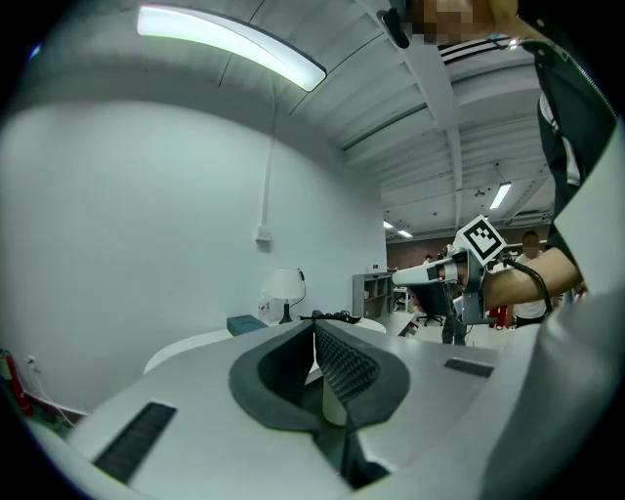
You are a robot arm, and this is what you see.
Prompt: How far off is the surface at (409, 234) from whoever took this picture? Tell me briefly.
Response: About 13.5 ft.

Prompt: Straight-line distance, the surface at (355, 143) to the surface at (260, 166)? Tell me briefly.
Response: It's about 4.2 ft.

Prompt: Which has the larger depth value, the surface at (438, 223) or the surface at (260, 166)? Tell me briefly.
Response: The surface at (438, 223) is more distant.

Prompt: Report the depth value at the surface at (355, 143). Tell me briefly.
Response: 5.0 ft or so.

Prompt: Along the viewing direction, how far away is the surface at (207, 192)? Tell me briefly.
Response: Around 2.4 ft.

